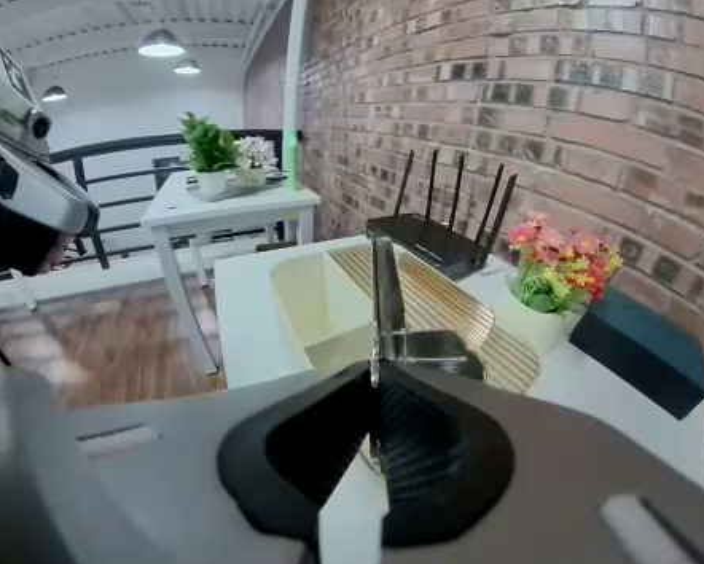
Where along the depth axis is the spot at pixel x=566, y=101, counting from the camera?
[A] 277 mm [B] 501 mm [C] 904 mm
A
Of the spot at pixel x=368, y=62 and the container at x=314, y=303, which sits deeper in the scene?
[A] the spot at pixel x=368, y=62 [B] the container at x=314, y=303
A
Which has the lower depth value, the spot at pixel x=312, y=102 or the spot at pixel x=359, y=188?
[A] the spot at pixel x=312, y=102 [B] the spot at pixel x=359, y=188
B
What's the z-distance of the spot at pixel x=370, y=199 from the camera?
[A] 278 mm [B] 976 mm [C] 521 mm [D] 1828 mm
B
